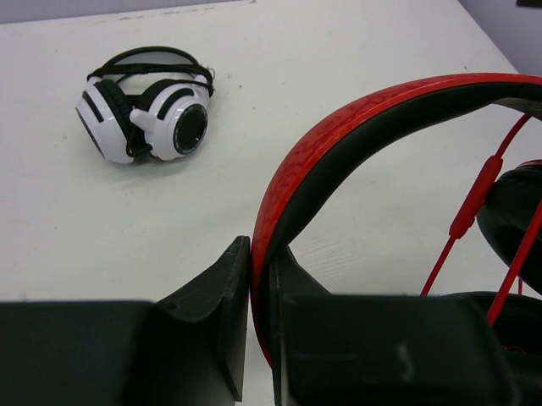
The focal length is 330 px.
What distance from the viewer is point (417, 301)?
1.36 inches

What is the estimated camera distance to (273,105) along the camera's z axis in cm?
51.0

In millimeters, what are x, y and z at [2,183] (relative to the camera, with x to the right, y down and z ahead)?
(-332, -29, 402)

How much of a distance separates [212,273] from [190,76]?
0.42 metres

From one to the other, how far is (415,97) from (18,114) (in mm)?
528

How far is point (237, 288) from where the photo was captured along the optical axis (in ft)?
0.31

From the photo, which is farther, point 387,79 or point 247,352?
point 387,79

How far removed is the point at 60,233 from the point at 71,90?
22.1cm

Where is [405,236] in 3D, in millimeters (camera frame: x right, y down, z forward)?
(177, 39, 442)

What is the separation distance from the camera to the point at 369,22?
628 millimetres

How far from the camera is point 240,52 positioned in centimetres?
55.0

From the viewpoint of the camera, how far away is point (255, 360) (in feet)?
1.17

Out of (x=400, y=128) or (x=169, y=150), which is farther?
(x=169, y=150)

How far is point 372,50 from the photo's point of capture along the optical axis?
1.949ft

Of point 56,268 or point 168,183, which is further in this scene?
point 168,183

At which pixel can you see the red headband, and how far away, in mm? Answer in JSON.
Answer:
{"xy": [339, 127], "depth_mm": 106}

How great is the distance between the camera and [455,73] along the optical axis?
1.974 feet

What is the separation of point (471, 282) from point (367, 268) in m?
0.14

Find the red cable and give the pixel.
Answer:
(474,199)
